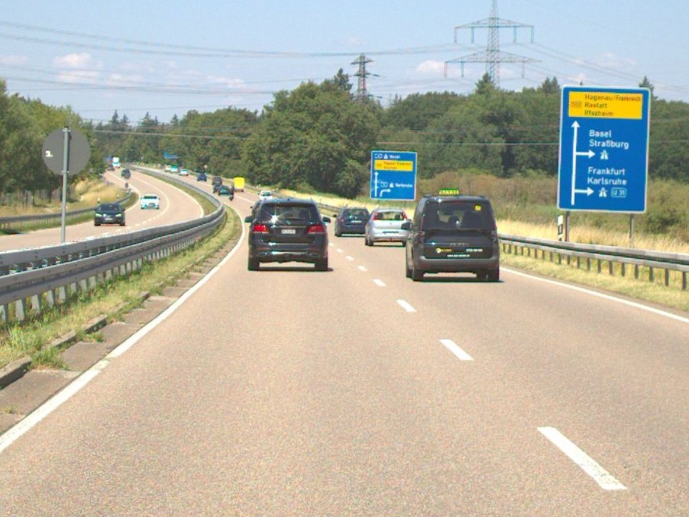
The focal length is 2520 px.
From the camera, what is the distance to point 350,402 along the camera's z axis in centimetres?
1994

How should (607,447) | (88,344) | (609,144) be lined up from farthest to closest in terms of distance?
(609,144), (88,344), (607,447)

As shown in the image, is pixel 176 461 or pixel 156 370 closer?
pixel 176 461

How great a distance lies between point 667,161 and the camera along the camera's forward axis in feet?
235

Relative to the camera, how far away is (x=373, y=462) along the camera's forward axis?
1552 cm

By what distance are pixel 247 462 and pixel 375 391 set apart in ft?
19.7

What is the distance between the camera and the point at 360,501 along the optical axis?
13405mm

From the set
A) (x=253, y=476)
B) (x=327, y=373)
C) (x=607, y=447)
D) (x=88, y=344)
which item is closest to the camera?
(x=253, y=476)

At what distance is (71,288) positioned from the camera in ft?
118

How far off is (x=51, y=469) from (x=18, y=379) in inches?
247

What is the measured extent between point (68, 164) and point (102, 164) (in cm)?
52

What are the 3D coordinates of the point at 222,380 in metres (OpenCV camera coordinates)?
(-1.08, 1.08, 22.38)

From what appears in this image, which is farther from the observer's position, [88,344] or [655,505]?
[88,344]

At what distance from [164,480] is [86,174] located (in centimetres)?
2528

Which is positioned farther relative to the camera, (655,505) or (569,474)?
(569,474)

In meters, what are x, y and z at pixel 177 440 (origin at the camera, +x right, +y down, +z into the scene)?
(-1.11, 1.20, 16.80)

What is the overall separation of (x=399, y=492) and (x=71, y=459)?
2.56 m

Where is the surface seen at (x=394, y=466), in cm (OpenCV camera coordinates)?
(30, 125, 1522)

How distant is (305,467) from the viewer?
15.2 metres

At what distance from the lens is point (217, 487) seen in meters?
14.0

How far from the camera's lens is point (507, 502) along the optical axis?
43.8 ft

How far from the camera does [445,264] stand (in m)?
51.3

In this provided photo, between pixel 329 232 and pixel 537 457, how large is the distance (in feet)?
141
